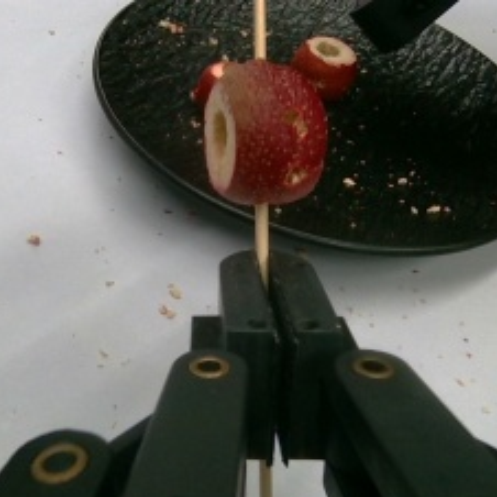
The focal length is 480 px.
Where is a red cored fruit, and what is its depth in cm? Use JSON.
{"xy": [264, 108], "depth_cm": 8.3}
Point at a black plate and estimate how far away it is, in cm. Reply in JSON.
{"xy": [436, 181], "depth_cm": 20.0}
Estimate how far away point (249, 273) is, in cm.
9.7
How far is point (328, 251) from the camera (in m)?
0.184
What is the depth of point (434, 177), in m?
0.203
